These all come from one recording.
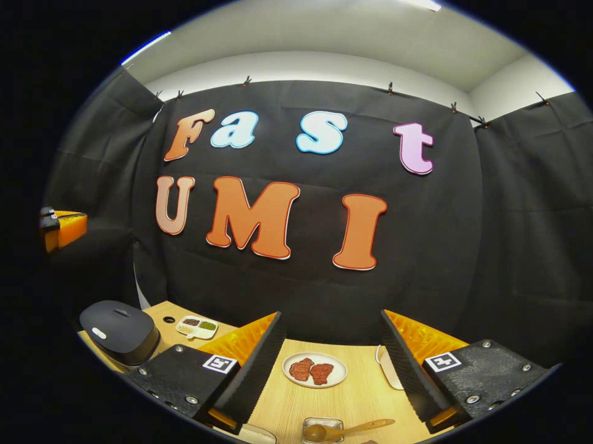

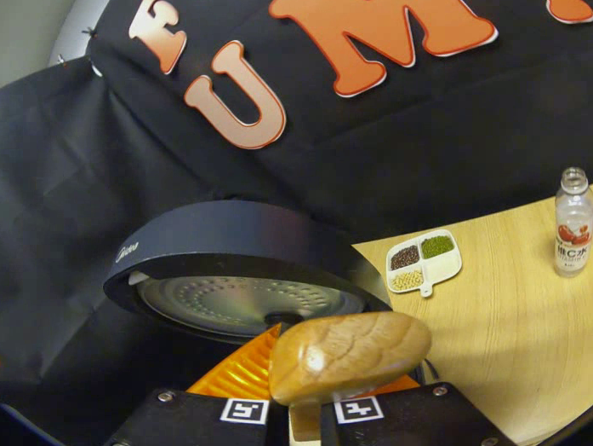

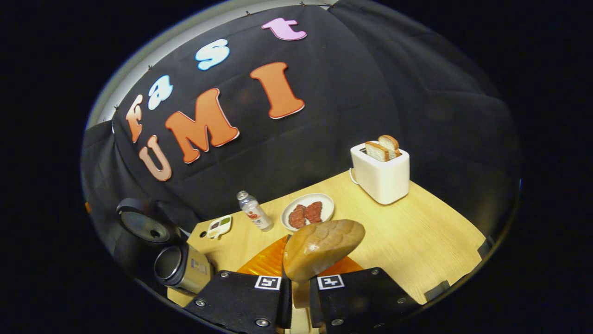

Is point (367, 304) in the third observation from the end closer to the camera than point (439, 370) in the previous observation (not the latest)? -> no
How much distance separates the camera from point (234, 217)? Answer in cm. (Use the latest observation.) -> 70.4
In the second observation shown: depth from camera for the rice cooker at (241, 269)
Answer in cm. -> 11.8
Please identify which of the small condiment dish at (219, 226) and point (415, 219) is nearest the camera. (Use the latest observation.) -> point (415, 219)
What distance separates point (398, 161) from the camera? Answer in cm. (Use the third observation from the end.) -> 68.9
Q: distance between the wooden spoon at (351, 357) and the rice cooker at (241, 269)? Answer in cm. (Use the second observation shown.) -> 6.7
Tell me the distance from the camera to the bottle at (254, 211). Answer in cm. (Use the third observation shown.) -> 48.1
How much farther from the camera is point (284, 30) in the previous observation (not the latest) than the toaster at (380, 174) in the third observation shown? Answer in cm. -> 7.0
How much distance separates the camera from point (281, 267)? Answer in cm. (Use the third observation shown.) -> 8.5
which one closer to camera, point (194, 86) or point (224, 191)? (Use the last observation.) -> point (194, 86)
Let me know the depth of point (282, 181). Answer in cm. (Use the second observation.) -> 74.2
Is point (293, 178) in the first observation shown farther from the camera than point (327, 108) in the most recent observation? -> yes
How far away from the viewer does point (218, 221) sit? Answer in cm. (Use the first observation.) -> 75.6
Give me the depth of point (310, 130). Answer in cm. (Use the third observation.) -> 65.5
